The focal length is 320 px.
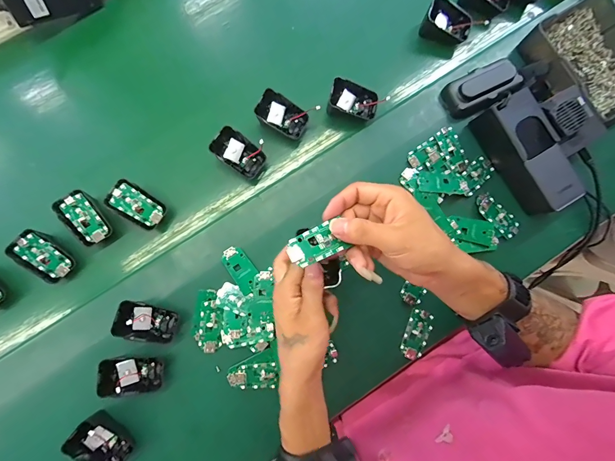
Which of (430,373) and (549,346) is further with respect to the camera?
(430,373)

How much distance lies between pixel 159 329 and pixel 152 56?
1.498 feet

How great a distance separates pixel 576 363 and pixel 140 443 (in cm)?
51.3

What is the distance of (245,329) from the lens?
16.09 inches

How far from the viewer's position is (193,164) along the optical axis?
0.656m

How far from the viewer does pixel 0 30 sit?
1.549 feet

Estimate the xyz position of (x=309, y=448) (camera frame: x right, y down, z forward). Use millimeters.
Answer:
(2, 213, 316)

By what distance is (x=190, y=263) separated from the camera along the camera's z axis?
0.427m

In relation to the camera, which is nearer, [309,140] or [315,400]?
[315,400]

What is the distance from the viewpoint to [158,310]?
407mm

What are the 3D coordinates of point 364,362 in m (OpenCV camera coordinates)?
(0.075, 0.173, 0.426)

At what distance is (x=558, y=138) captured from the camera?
41.0cm

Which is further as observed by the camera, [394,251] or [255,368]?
[255,368]

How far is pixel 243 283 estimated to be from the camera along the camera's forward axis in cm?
42.0

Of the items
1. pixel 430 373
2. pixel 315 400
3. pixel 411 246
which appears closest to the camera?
pixel 411 246

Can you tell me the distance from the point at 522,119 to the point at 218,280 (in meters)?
0.438

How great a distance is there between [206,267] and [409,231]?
0.266m

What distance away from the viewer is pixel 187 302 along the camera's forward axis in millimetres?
414

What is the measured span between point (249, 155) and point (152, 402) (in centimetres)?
34.1

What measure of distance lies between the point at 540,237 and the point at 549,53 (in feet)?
0.811

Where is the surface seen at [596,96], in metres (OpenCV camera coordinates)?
(0.414, -0.192, 0.465)

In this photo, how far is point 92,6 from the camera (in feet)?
1.595

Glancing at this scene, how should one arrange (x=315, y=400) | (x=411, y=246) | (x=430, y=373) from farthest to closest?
(x=430, y=373) → (x=315, y=400) → (x=411, y=246)
